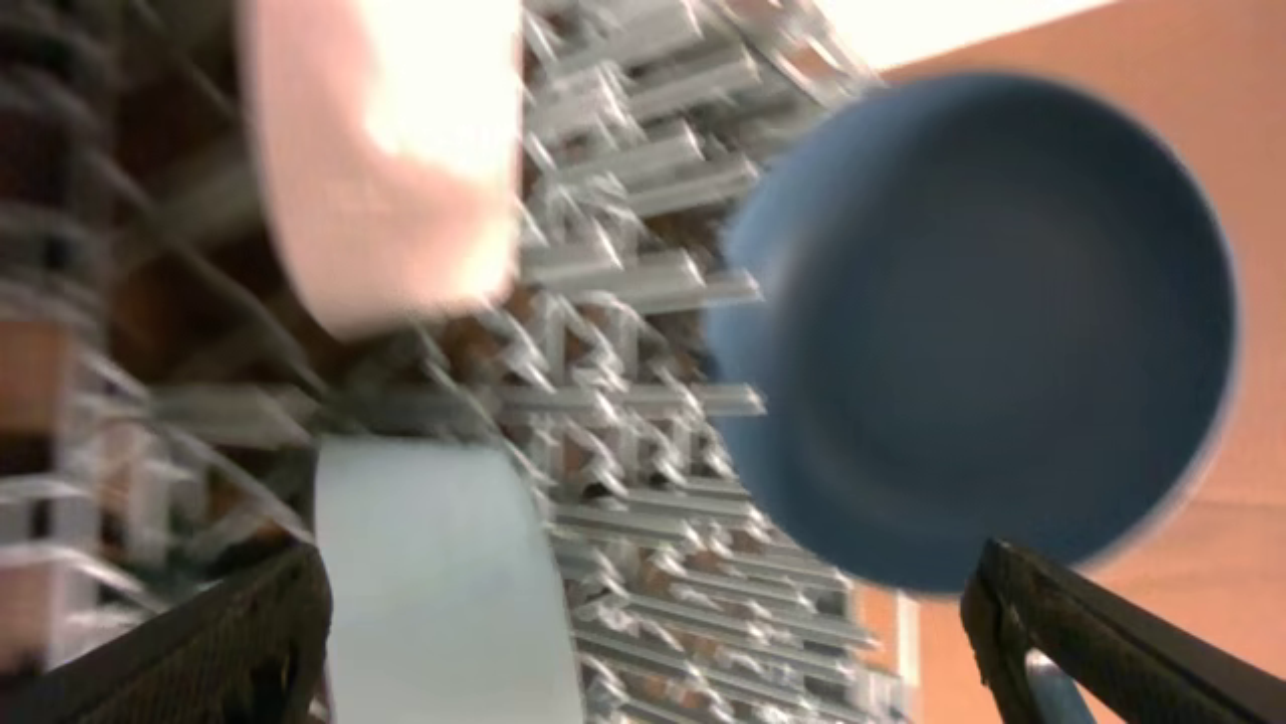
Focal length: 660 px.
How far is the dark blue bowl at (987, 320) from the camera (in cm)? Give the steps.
True span ≈ 19.7 cm
Edge pixels: (717, 366), (1235, 295)
Span in the image = sqrt((1235 - 717)^2 + (366 - 295)^2) = 523 px
Depth = focal length * true span / span in the image = 660 * 19.7 / 523 = 24.9 cm
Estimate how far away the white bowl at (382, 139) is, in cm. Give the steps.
True span ≈ 5.7 cm
Edge pixels: (258, 167), (519, 167)
Span in the image = 519 - 258 = 261 px
Depth = focal length * true span / span in the image = 660 * 5.7 / 261 = 14.4 cm
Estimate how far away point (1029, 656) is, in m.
0.08
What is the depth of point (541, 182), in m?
0.31
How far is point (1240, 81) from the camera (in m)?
0.49
